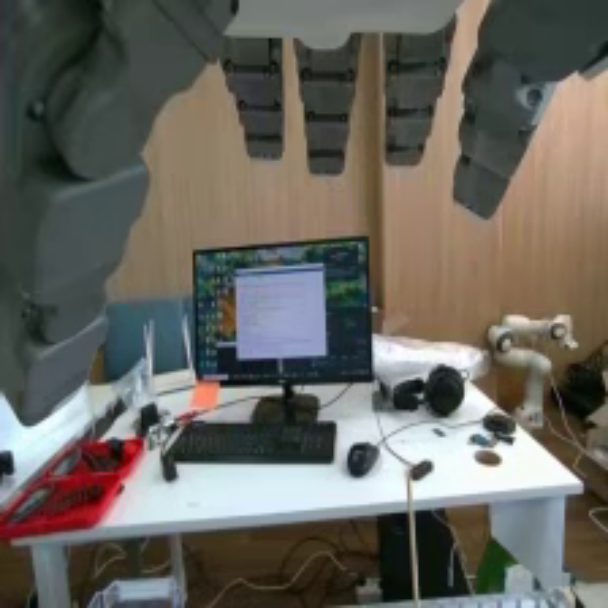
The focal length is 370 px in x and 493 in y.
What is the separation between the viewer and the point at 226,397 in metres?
1.293

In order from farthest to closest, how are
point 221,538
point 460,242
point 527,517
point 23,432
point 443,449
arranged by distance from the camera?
point 460,242 > point 221,538 > point 23,432 > point 443,449 > point 527,517

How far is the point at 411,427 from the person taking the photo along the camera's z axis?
1030 millimetres

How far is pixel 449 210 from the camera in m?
2.602

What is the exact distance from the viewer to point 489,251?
2.652 m

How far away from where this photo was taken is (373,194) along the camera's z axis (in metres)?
2.771

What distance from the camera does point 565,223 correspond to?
106.37 inches

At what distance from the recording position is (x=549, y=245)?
271.0 centimetres

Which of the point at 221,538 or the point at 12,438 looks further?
the point at 221,538

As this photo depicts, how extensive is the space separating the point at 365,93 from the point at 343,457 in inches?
90.76

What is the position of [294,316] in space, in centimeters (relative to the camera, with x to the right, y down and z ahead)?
(-4.1, 3.0, 112.1)

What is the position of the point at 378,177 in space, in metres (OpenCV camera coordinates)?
(0.513, -0.685, 2.700)

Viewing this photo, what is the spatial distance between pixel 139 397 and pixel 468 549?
5.063 ft

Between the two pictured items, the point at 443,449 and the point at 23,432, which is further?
the point at 23,432

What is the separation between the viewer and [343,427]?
41.56 inches

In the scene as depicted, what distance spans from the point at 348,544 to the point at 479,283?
1678mm

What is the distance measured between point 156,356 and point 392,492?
2137 mm

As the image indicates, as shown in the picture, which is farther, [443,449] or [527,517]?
[443,449]

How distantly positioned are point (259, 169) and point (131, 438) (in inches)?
78.25

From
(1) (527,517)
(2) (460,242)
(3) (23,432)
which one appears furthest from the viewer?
(2) (460,242)

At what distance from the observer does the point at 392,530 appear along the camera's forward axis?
3.412ft

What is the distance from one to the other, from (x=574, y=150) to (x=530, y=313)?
0.930 metres

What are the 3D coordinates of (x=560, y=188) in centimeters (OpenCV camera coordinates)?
(183.2, -62.5, 267.6)
